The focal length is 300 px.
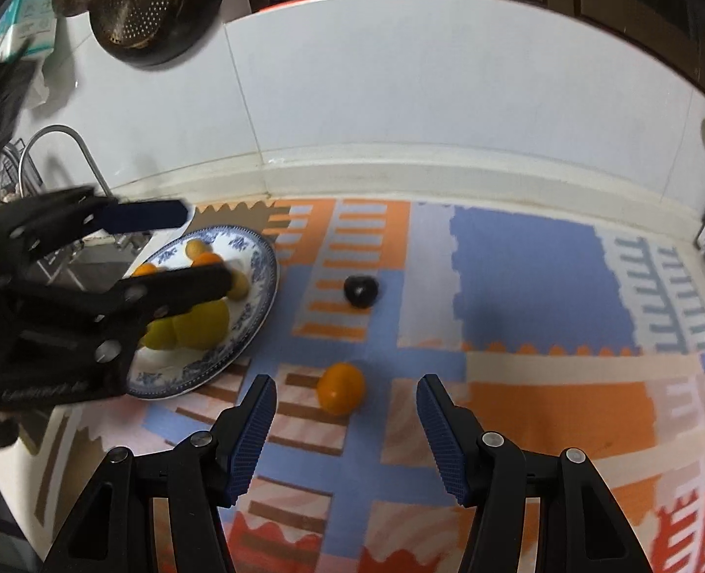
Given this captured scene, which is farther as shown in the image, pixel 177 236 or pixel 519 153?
pixel 177 236

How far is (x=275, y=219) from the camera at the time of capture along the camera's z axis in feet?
1.14

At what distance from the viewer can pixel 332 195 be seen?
36.6 cm

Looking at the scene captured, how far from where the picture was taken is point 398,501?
0.15m

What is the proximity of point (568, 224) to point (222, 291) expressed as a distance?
36.3cm

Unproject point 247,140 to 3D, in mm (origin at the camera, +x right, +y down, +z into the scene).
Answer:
(-134, -191, 344)

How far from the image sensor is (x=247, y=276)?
279mm

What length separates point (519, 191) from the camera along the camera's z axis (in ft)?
1.02

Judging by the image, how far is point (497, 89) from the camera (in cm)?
24.1

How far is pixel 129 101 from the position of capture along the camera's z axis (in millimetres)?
291

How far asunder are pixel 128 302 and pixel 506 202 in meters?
0.37

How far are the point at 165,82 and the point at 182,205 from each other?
29.5cm

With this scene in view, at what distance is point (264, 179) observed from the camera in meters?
0.37

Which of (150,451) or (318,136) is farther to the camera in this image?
(318,136)

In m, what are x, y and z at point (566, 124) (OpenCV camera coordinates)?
(0.243, -0.186, 0.242)

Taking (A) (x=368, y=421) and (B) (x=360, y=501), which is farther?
(A) (x=368, y=421)

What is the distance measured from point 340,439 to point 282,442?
0.131ft
